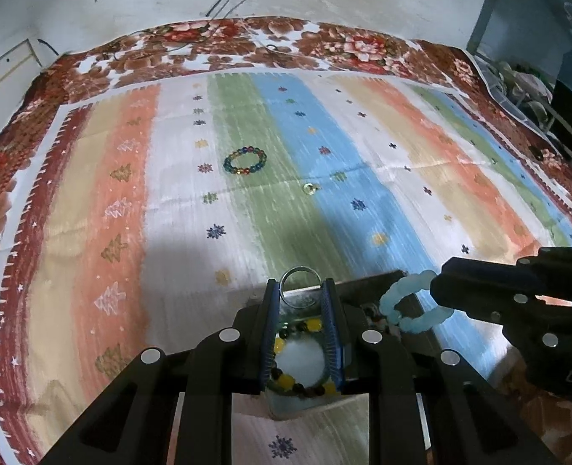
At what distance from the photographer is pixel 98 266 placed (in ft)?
0.800

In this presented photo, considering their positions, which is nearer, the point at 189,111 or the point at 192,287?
the point at 192,287

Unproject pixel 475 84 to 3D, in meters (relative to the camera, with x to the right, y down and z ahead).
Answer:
(0.886, -0.695, 0.825)

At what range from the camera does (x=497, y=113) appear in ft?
2.428

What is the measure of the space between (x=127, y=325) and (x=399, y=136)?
1.804 ft

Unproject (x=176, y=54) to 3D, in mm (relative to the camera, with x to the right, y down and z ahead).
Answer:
(-347, -541, 606)

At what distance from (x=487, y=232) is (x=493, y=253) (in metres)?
0.045

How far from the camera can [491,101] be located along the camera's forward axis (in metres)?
0.799

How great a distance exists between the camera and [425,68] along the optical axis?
31.97 inches

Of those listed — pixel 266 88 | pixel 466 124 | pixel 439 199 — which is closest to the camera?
pixel 439 199

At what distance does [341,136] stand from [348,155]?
5.4cm

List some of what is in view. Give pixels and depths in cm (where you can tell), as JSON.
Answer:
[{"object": "striped cloth", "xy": [379, 166], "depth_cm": 39.9}, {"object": "multicolour bead bracelet", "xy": [244, 160]}, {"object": "dark jewelry tray", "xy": [374, 279], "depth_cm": 21.8}, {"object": "silver ring", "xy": [300, 276]}, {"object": "yellow-and-dark bead bracelet", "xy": [295, 328]}, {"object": "small gold ring", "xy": [307, 188]}]

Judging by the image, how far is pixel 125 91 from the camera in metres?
0.482

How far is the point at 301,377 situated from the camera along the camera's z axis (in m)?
0.207

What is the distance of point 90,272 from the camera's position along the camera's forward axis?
238mm

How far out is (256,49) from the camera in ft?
2.226

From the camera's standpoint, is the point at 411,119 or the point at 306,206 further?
the point at 411,119

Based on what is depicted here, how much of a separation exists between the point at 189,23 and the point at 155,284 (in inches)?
38.24
